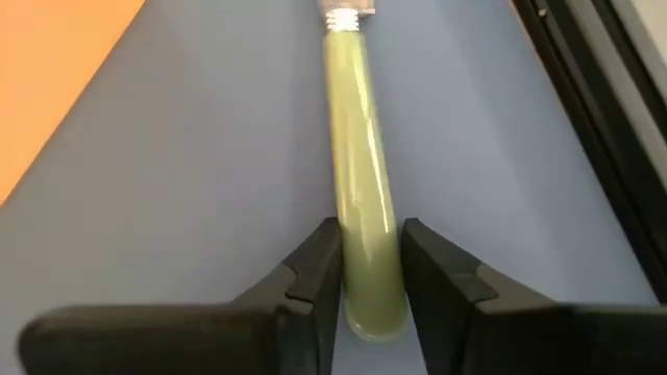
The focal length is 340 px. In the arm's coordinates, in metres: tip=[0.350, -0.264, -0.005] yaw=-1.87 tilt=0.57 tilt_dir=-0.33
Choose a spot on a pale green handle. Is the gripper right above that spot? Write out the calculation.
Pale green handle: pixel (376, 307)
Where the gripper would land: (364, 243)
Error right in the picture ≈ 0.001 m
Error up in the picture ≈ -0.018 m
Picture right, in the arm's axes = (cos(yaw), sin(yaw)) = (cos(-1.87), sin(-1.87)) = (-0.295, -0.956)
Picture up, in the arm's axes = (-sin(yaw), cos(yaw)) = (0.956, -0.295)
Move = error right * picture right + error up * picture up = 0.001 * (-0.295, -0.956) + (-0.018) * (0.956, -0.295) = (-0.018, 0.004) m
Target = tip + move = (0.350, -0.264) + (-0.018, 0.004) = (0.332, -0.260) m
Distance to move = sqrt((-0.018)^2 + 0.004^2) = 0.018 m
Lined up (within 0.02 m)? 0.018 < 0.02, so yes
